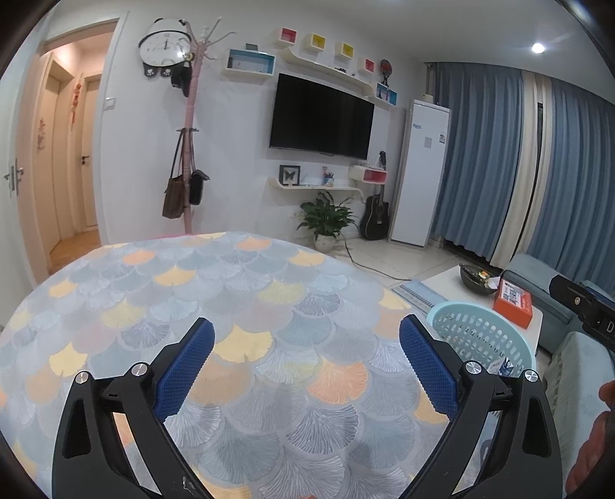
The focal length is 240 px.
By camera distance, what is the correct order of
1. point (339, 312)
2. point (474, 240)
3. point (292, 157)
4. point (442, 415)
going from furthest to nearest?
1. point (474, 240)
2. point (292, 157)
3. point (339, 312)
4. point (442, 415)

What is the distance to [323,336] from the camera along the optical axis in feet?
0.75

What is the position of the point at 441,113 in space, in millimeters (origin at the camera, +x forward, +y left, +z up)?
(1949, -1471, 1542)

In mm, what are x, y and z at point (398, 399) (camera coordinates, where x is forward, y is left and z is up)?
(161, -77, -123)

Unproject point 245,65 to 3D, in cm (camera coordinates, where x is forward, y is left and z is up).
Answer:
(128.8, 45.8, 139.1)

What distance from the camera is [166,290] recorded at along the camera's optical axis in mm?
256

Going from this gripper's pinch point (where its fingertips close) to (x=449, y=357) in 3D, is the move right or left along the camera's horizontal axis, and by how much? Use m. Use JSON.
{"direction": "right", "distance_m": 0.053}

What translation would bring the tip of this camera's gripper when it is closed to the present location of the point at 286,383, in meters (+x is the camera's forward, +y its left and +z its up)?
(0.042, 0.017, -0.072)

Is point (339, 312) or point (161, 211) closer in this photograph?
point (339, 312)

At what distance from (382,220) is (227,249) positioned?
2.55 meters

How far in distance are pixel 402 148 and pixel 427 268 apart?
1.43 meters

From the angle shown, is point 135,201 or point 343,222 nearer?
point 135,201

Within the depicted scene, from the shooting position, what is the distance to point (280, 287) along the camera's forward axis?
0.973ft

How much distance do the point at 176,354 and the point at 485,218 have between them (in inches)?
115.63

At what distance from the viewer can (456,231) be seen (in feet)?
8.06

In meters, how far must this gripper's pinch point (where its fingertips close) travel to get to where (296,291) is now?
0.16

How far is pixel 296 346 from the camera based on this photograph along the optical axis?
213mm

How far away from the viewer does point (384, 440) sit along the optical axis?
0.417ft

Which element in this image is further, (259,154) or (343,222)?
(343,222)

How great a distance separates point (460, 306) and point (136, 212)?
1.86 m

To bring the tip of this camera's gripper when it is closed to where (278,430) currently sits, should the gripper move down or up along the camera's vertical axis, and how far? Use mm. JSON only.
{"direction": "down", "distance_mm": 91}

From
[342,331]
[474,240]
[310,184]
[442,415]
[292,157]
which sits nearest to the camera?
[442,415]

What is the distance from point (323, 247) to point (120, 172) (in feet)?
5.93

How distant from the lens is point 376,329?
9.48 inches

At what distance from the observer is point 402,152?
8.003 ft

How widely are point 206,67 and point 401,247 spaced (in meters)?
2.61

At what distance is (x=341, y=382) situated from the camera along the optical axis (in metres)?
0.18
